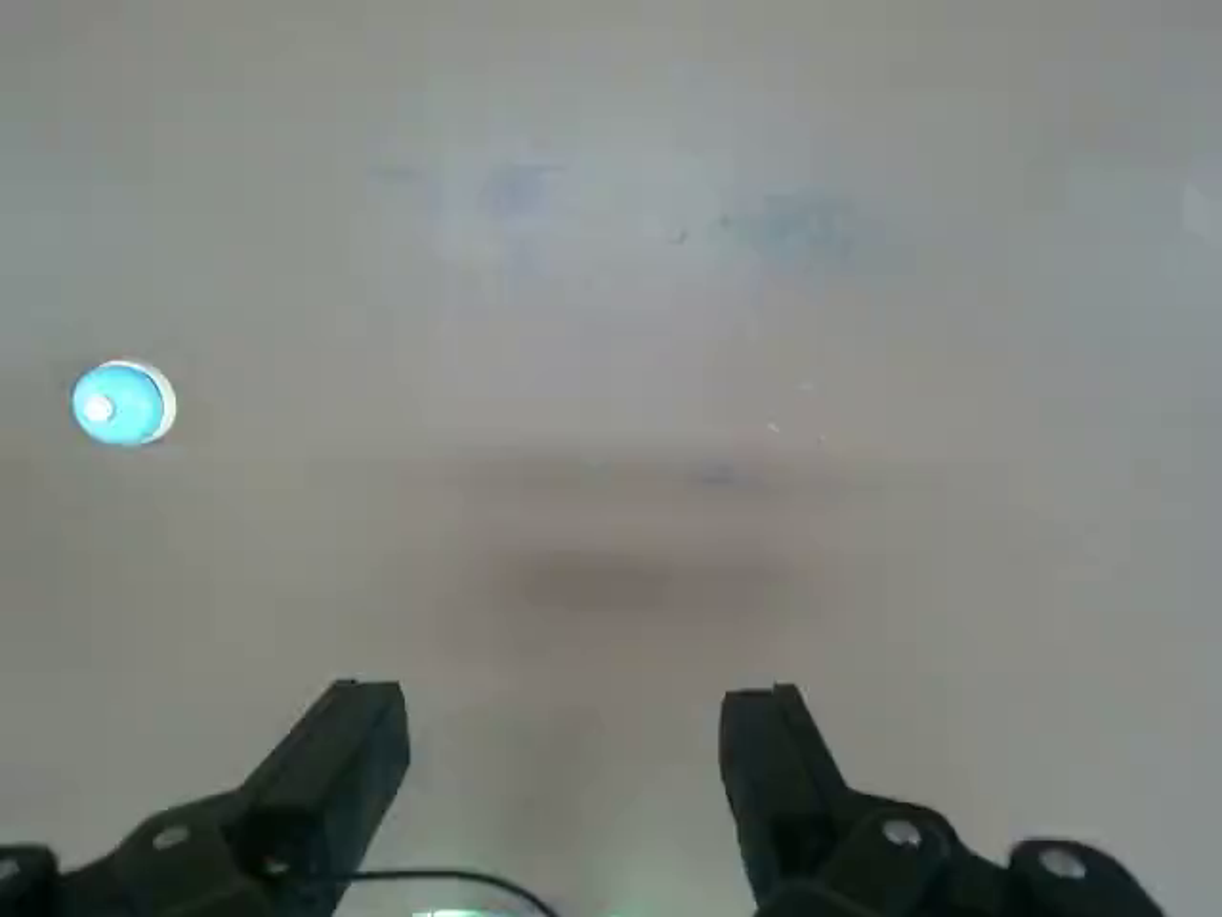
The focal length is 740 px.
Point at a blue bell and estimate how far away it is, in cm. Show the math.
Position in the image: (125, 405)
Edge pixels: (123, 362), (123, 444)
Size in the image = 444 - 362 = 82 px
Real size ≈ 6.1 cm
Depth = focal length × real size / size in the image = 740 × 6.1 / 82 = 55.0 cm
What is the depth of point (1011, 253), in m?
0.546
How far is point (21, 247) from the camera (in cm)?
53.6
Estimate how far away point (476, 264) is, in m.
0.542
